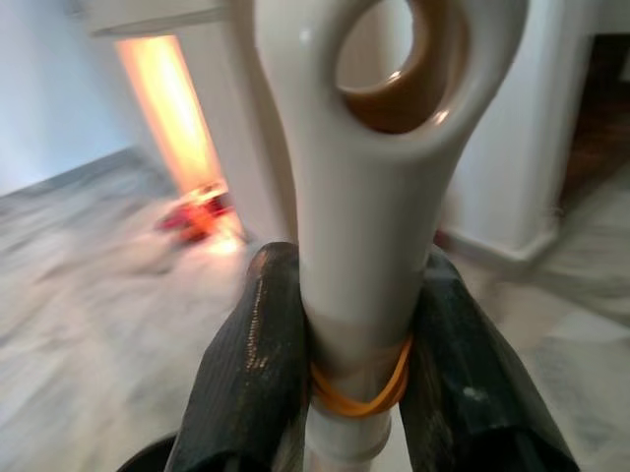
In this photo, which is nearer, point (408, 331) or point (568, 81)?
point (408, 331)

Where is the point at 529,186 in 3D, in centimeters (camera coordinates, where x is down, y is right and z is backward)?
(-11.2, 50.4, -96.5)

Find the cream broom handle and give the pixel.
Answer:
[364,226]

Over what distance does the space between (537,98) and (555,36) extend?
12.0 centimetres

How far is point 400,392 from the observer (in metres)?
0.071

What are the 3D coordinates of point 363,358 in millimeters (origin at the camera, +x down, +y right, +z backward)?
(22, 8, -69)

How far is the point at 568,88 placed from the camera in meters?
0.899

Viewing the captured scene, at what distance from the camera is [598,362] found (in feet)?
2.933

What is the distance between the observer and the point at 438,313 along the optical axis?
66 mm

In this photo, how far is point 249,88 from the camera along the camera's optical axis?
0.909 metres

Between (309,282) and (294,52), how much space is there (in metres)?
0.038

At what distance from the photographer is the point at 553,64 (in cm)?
84.0

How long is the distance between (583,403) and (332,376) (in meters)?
1.008

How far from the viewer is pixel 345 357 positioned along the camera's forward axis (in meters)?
0.069

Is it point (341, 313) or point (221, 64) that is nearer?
point (341, 313)

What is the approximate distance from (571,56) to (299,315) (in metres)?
1.044

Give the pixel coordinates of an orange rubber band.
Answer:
(361, 406)

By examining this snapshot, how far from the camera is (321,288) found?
6.5 centimetres
